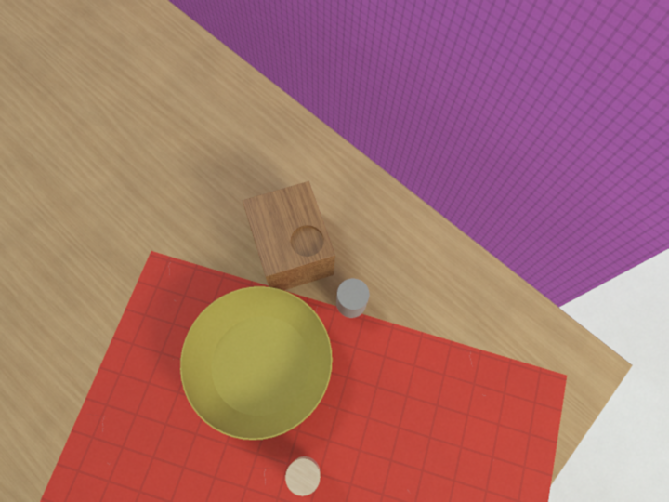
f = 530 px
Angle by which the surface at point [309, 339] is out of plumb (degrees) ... 41°
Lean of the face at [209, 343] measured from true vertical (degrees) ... 41°
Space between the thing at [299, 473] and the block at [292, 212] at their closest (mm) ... 163 mm
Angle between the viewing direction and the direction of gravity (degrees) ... 19°
